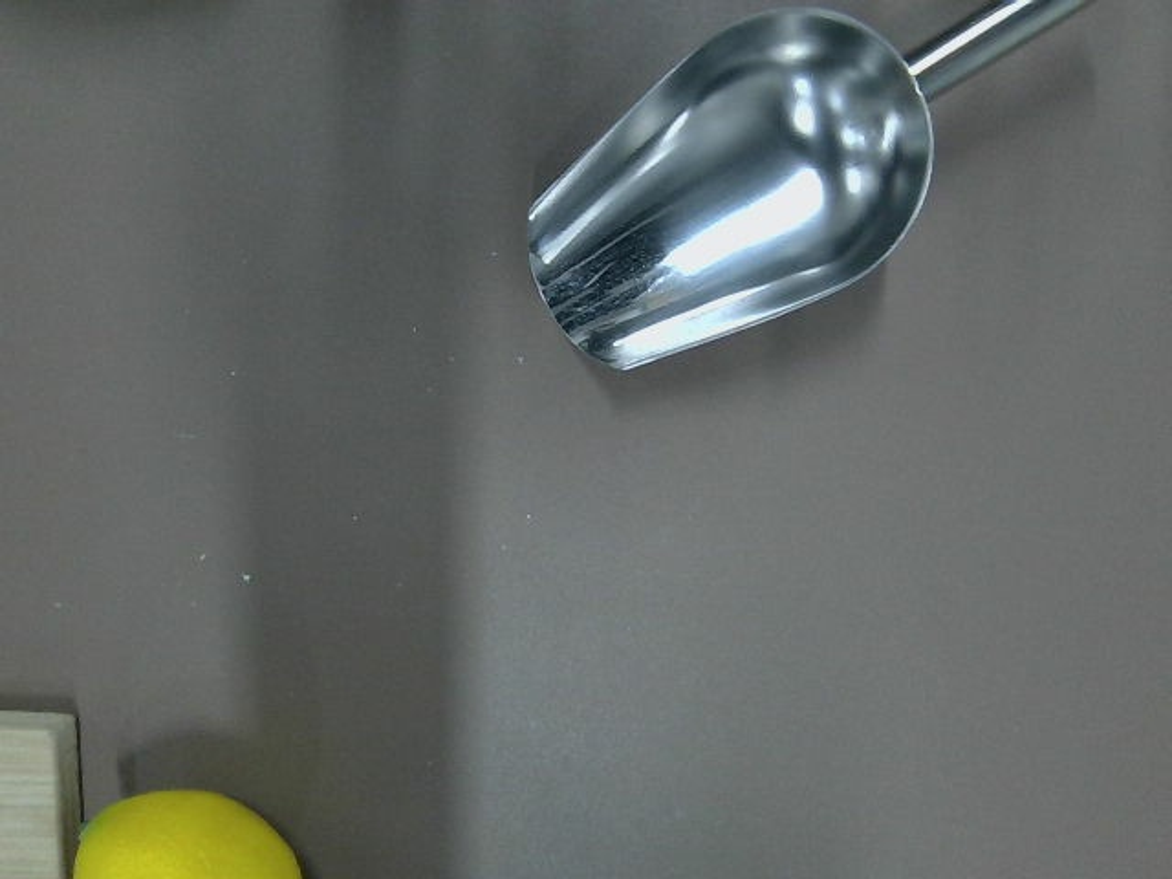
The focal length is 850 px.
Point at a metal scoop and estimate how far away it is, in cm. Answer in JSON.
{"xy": [733, 191], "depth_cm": 30.9}
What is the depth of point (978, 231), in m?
0.334
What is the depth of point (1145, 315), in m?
0.336
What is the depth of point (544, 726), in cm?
35.2
